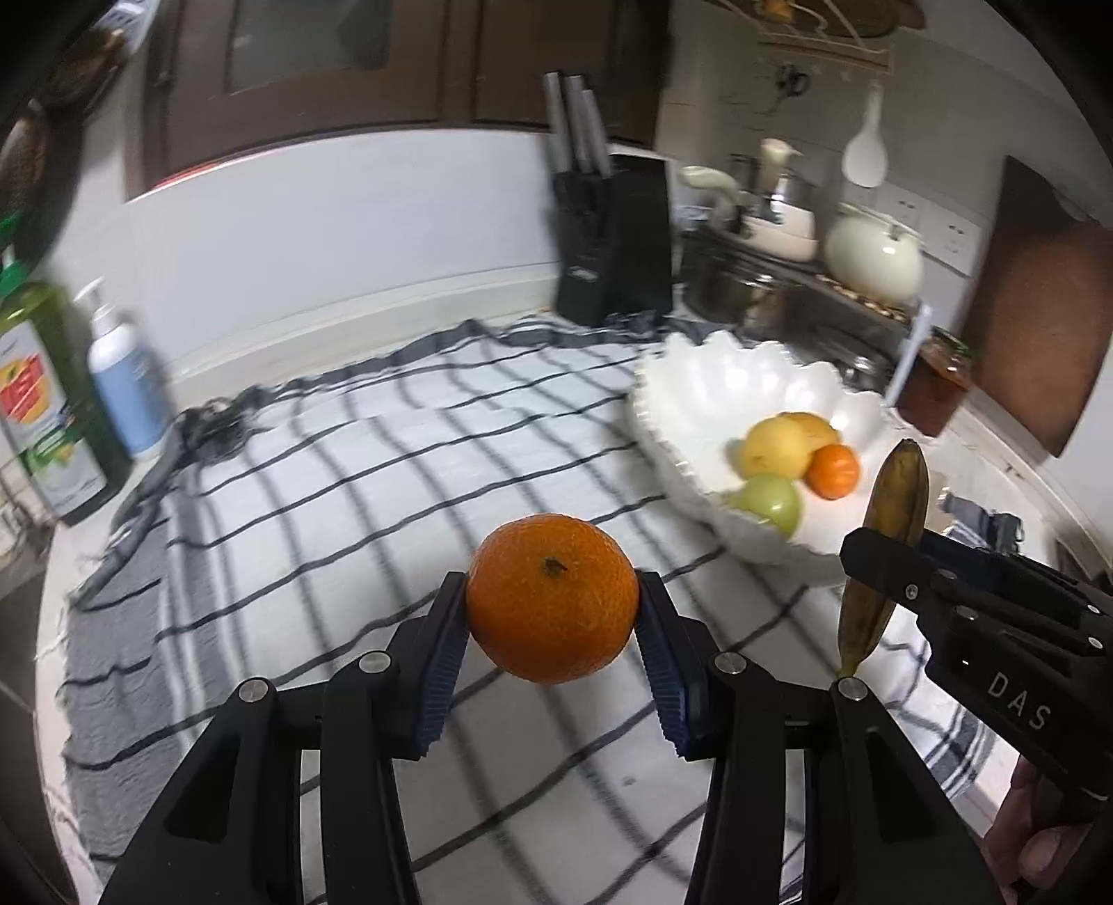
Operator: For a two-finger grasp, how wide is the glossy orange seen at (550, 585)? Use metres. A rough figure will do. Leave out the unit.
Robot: 0.04
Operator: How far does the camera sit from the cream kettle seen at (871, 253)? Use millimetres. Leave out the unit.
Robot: 399
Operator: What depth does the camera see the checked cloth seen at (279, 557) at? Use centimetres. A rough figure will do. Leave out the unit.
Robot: 24
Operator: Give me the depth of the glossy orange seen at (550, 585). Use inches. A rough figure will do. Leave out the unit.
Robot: 4
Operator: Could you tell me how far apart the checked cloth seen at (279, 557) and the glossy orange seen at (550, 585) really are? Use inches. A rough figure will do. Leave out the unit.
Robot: 9
